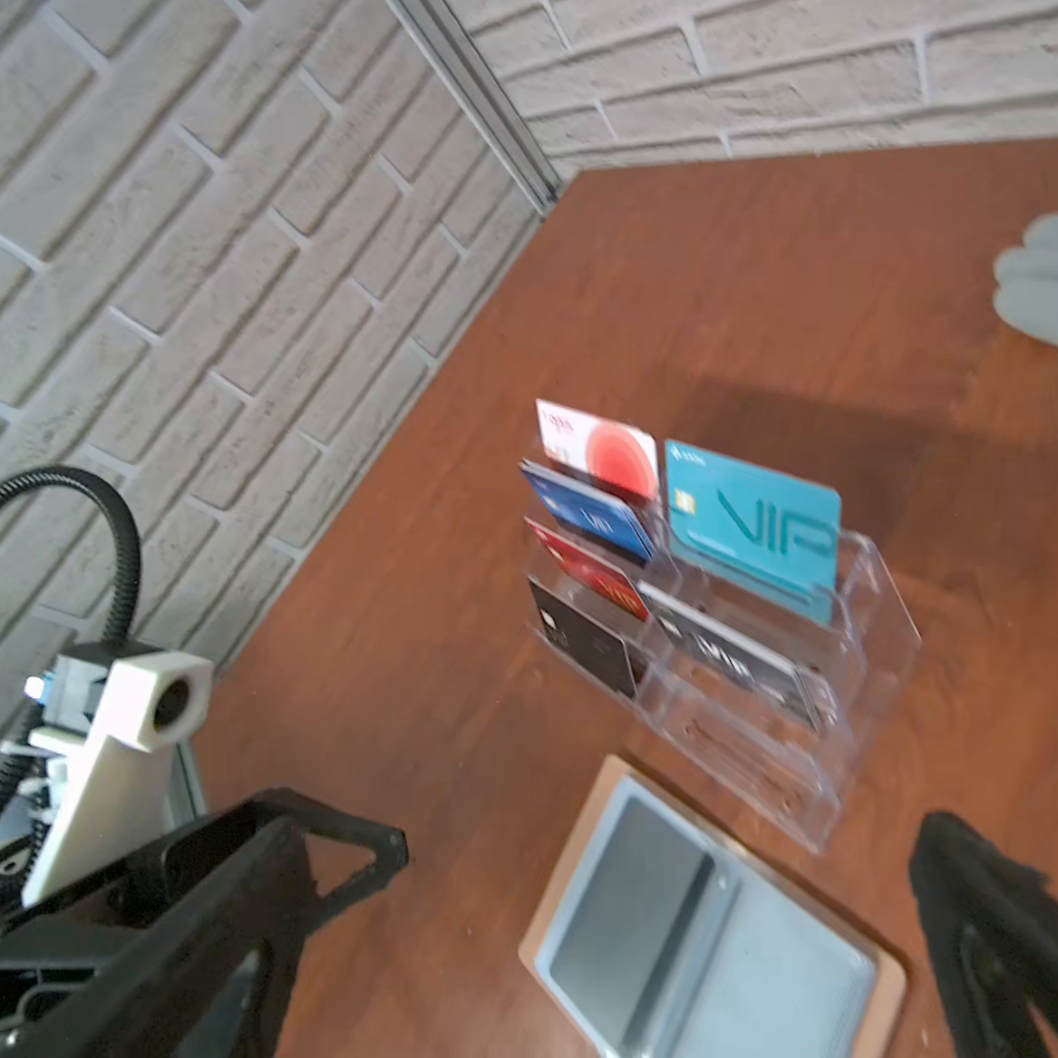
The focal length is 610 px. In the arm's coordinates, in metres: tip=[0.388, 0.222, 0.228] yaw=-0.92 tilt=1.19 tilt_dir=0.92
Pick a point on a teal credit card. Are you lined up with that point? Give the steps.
Teal credit card: at (757, 519)
Where the gripper would land, going straight down: (905, 926)
Gap right in the image ≈ -0.002 m
Gap up in the image ≈ 0.129 m
Image right, in the arm's axes = (cos(yaw), sin(yaw)) = (cos(-0.92), sin(-0.92)) = (0.606, -0.796)
Image up, in the arm's axes = (-sin(yaw), cos(yaw)) = (0.796, 0.606)
Move = gap right × image right + gap up × image up = -0.002 × (0.606, -0.796) + 0.129 × (0.796, 0.606) = (0.101, 0.080) m
New position = tip + move = (0.388, 0.222) + (0.101, 0.080) = (0.489, 0.302) m
Length of the move = √(0.101² + 0.080²) = 0.129 m
Lined up (within 0.02 m)? 0.129 ≥ 0.02, so no
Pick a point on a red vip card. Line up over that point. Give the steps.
Red vip card: at (594, 572)
Where the gripper would land, going straight down: (905, 926)
Gap right in the image ≈ -0.112 m
Gap up in the image ≈ 0.160 m
Image right, in the arm's axes = (cos(yaw), sin(yaw)) = (cos(-0.92), sin(-0.92)) = (0.606, -0.796)
Image up, in the arm's axes = (-sin(yaw), cos(yaw)) = (0.796, 0.606)
Move = gap right × image right + gap up × image up = -0.112 × (0.606, -0.796) + 0.160 × (0.796, 0.606) = (0.059, 0.186) m
New position = tip + move = (0.388, 0.222) + (0.059, 0.186) = (0.447, 0.408) m
Length of the move = √(0.059² + 0.186²) = 0.195 m
Already lined up (within 0.02 m)? 0.195 ≥ 0.02, so no
